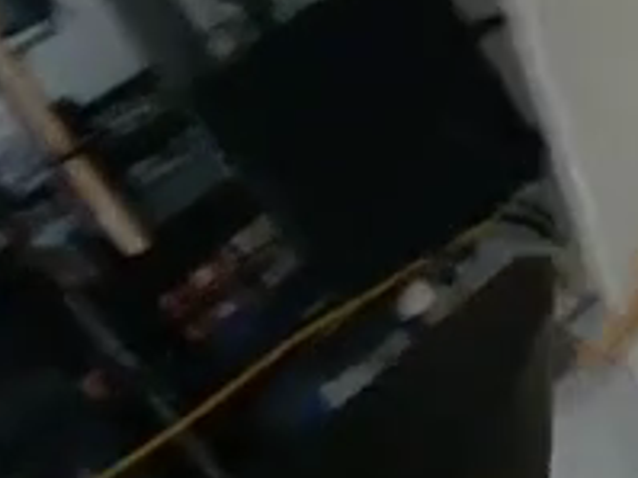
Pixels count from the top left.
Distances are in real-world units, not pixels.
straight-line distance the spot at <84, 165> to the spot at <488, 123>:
0.83 m.
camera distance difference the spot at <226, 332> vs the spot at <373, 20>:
0.69 m.
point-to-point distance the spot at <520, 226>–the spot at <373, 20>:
0.74 m.
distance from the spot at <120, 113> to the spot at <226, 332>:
0.62 m.
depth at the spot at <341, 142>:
2.10 m.
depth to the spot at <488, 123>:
2.12 m.
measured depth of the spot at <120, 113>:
2.61 m.
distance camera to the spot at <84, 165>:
2.31 m.
